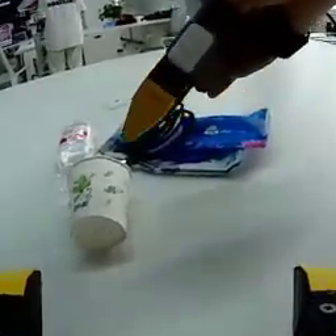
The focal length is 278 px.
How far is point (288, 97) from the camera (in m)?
0.561
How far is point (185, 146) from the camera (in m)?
0.375
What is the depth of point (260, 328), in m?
0.170
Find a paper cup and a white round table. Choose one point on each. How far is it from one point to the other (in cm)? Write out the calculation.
Paper cup: pixel (97, 205), depth ≈ 23.9 cm
White round table: pixel (264, 231), depth ≈ 25.7 cm
Offset in the image plane ≈ 16.2 cm
Depth offset = 25.7 - 23.9 = 1.8 cm
Straight-line distance = √(offset in the image plane² + depth offset²) = √(16.2² + 1.8²) = 16.3 cm
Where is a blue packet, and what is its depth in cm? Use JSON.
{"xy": [218, 137], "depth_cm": 38.2}
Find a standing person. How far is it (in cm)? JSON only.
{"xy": [62, 21], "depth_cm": 239.2}
